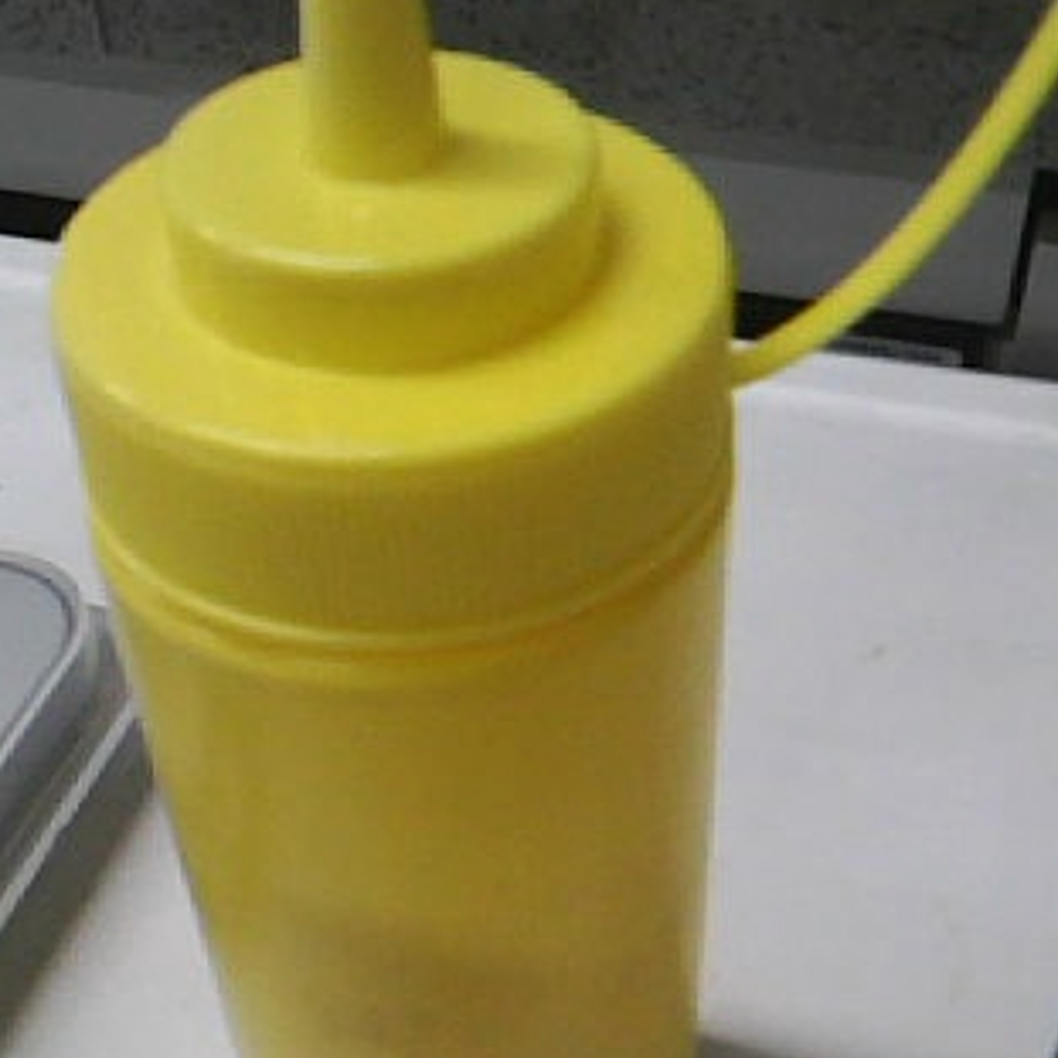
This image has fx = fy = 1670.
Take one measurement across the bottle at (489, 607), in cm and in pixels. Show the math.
True span ≈ 5.5 cm
Edge pixels: (117, 607), (719, 607)
Span in the image = 719 − 117 = 602 px
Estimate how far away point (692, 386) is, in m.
0.138
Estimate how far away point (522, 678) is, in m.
0.143
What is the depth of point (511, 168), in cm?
13.6
